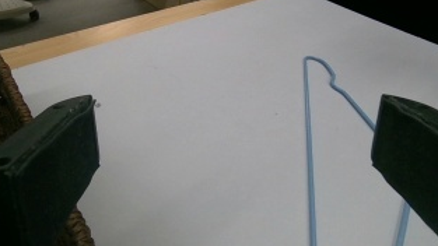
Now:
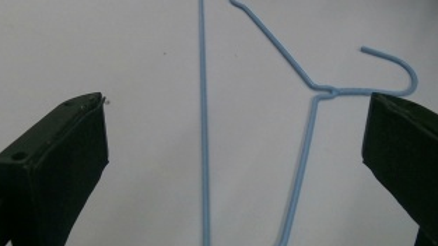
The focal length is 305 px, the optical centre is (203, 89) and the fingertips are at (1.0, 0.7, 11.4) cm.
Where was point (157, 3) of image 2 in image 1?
[268, 75]
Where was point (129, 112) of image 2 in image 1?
[246, 153]
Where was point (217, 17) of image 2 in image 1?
[320, 95]
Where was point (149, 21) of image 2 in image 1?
[262, 87]
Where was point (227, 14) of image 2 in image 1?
[328, 95]
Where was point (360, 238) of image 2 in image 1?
out of view
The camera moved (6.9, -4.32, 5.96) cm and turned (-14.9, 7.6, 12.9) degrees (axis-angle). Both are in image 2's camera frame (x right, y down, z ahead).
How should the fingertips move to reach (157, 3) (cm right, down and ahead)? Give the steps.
Same point in image 1: (268, 75)
Lens distortion: small
Corrected for the turn = (268, 75) rotated by (14.9, -7.6, -12.9) degrees = (215, -16)
Shift in x = 215 - 157 = 58 px
Pixels from centre = 215 - 203 = 12 px
Depth = (focal length × move right - pixels from centre × move ahead) / shift = (305 × 6.9 - 12 × 5.96) / 58 = (2104.5 - 71.52) / 58 = 2032.98 / 58 = 35.1 cm
Right of the camera = (x - centre x) × depth / focal length = (157 - 203) × 35.1 / 305 = -5.3 cm
Down from the camera = (y - centre y) × depth / focal length = (3 - 89) × 35.1 / 305 = -9.9 cm
Offset = (right, down, depth) - fingertips = (-5.3, -9.9, 35.1) - (1.0, 0.7, 11.4) = (-6.3, -10.6, 23.7) cm
Would closing now pinch that exact spot? no
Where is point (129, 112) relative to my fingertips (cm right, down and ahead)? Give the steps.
Same point in image 1: (246, 153)
Lens distortion: small
Corrected for the turn = (246, 153) rotated by (14.9, -7.6, -12.9) degrees = (209, 67)
Shift in x = 209 - 129 = 80 px
Pixels from centre = 209 - 203 = 6 px
Depth = (focal length × move right - pixels from centre × move ahead) / shift = (305 × 6.9 - 6 × 5.96) / 80 = (2104.5 - 35.76) / 80 = 2068.74 / 80 = 25.9 cm
Right of the camera = (x - centre x) × depth / focal length = (129 - 203) × 25.9 / 305 = -6.3 cm
Down from the camera = (y - centre y) × depth / focal length = (112 - 89) × 25.9 / 305 = 2.0 cm
Offset = (right, down, depth) - fingertips = (-6.3, 2.0, 25.9) - (1.0, 0.7, 11.4) = (-7.3, 1.3, 14.5) cm
Would closing now pinch that exact spot? no
